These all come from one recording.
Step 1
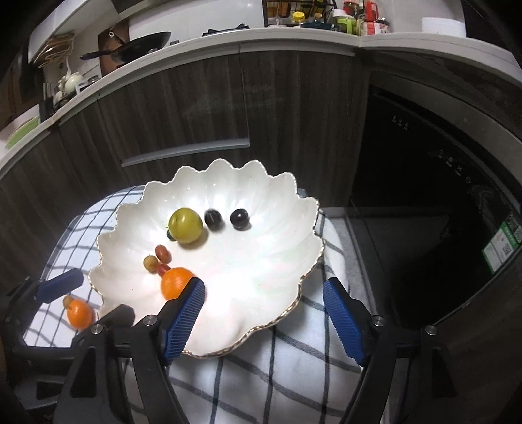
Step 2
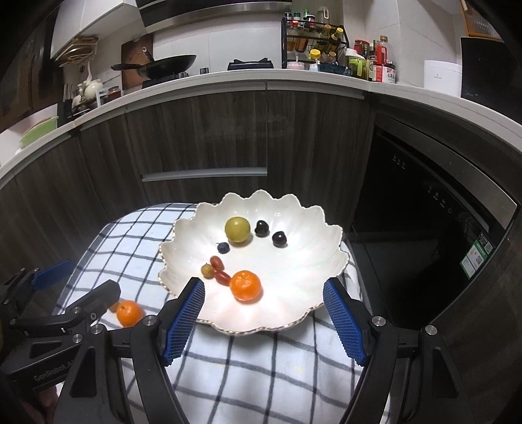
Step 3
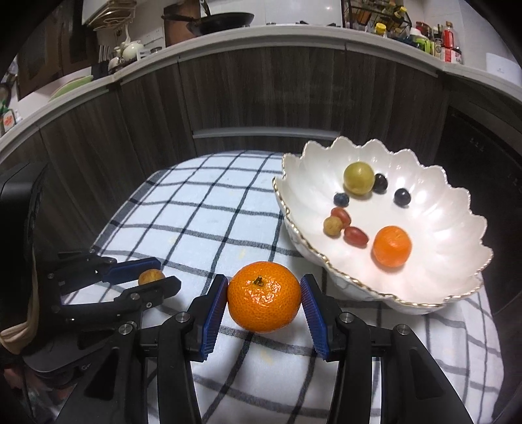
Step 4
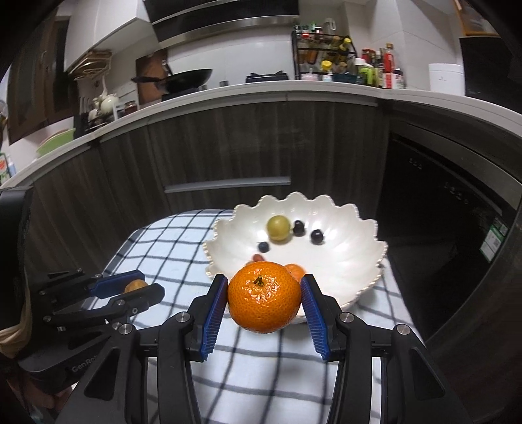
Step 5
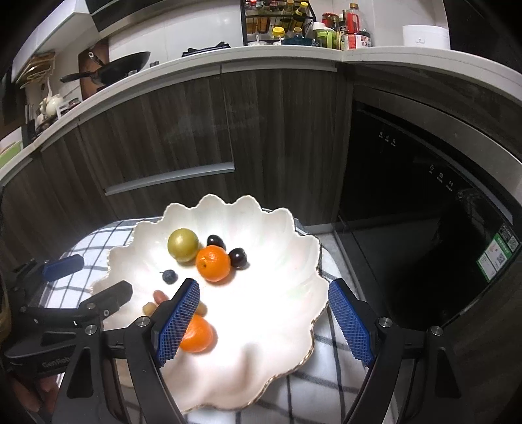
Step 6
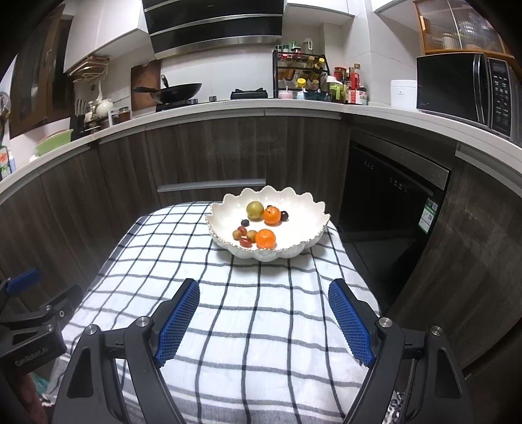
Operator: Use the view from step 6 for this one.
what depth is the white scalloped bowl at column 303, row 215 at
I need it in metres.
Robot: 0.518
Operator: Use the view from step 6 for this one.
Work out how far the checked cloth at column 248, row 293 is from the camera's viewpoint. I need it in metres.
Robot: 0.348
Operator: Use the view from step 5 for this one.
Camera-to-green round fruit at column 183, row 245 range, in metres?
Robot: 0.255
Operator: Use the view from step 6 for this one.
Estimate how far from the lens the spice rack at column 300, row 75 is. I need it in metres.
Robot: 1.009
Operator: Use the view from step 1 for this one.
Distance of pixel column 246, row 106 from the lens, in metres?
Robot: 0.575
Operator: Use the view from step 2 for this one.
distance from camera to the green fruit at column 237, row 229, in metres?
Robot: 0.354
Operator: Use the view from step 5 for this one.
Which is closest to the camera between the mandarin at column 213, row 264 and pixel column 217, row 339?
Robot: pixel column 217, row 339
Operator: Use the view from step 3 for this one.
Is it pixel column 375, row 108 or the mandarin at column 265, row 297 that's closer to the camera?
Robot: mandarin at column 265, row 297
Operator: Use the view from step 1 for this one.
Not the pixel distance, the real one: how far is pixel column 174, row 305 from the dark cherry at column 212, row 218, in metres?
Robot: 0.200
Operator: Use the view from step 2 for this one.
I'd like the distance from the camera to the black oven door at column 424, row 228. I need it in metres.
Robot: 0.385
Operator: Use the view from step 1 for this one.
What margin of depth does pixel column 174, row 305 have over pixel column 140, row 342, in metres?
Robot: 0.027
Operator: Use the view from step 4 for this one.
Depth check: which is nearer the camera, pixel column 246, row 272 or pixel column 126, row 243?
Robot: pixel column 246, row 272
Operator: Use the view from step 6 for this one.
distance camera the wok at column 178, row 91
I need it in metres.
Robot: 0.866
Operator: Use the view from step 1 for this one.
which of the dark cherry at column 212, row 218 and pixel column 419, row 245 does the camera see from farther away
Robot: pixel column 419, row 245
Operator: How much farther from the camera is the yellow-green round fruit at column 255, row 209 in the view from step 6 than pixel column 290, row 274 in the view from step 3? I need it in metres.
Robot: 0.408
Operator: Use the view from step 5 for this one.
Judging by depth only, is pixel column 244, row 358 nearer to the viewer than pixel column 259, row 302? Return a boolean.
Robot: true
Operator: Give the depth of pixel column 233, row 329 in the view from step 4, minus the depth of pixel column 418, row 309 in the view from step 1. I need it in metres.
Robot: -0.078
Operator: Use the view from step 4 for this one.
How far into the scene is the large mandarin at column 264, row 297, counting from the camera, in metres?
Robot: 0.100
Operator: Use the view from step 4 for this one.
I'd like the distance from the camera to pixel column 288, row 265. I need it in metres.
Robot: 0.291
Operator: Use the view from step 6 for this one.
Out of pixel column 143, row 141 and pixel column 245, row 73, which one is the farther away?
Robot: pixel column 245, row 73
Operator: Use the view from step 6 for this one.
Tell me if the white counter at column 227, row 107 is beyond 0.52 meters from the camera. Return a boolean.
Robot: true
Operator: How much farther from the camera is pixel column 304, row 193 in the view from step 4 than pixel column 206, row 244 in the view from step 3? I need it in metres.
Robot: 0.606
